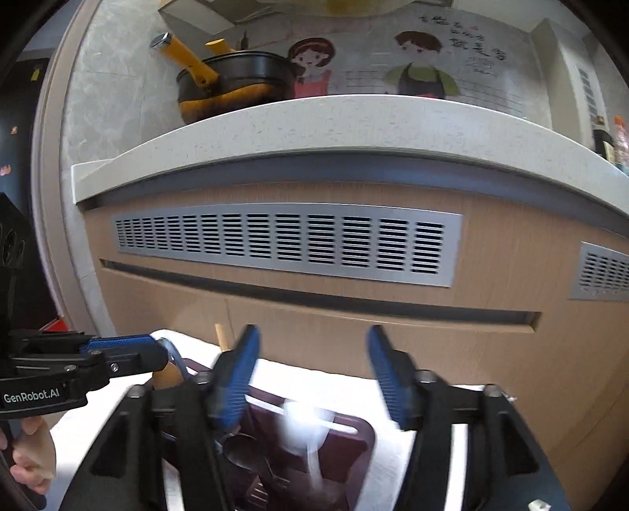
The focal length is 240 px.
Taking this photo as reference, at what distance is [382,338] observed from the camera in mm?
100

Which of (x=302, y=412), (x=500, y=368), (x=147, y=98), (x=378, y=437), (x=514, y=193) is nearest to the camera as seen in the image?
(x=302, y=412)

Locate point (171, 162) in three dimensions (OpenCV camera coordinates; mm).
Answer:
(-182, -135, 253)

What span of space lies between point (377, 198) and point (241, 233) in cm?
16.5

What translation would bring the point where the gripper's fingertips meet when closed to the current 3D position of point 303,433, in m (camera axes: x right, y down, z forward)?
(-0.008, 0.079, 0.010)

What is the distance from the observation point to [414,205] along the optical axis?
0.218 metres

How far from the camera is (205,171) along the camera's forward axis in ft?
0.887

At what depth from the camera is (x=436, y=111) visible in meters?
0.158

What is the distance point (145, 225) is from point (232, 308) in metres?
0.215

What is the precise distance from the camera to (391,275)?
0.249 m

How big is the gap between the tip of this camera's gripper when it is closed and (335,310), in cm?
17.1

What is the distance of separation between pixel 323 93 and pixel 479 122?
708mm

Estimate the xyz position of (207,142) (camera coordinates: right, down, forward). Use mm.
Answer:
(-119, -141, 230)

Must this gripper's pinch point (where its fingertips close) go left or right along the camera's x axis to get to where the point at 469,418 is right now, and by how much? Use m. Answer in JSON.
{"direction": "right", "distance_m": 0.053}

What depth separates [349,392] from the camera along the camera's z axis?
284 millimetres

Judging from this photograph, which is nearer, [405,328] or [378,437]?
[378,437]

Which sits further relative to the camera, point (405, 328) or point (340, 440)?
point (405, 328)

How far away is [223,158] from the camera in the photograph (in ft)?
0.771

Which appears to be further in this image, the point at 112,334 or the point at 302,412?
the point at 112,334

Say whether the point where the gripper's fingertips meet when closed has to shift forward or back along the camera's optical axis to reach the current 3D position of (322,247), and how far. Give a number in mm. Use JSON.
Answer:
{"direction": "forward", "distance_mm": 132}

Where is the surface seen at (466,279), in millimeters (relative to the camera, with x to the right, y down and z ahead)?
(166, 14, 225)

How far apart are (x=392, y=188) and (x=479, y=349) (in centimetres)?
23.1

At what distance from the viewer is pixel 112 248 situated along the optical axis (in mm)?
401

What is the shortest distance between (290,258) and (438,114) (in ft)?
0.712

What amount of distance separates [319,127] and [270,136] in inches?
1.95

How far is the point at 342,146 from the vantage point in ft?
0.643

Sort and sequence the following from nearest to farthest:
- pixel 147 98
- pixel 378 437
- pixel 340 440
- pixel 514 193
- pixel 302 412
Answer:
pixel 340 440
pixel 302 412
pixel 514 193
pixel 378 437
pixel 147 98
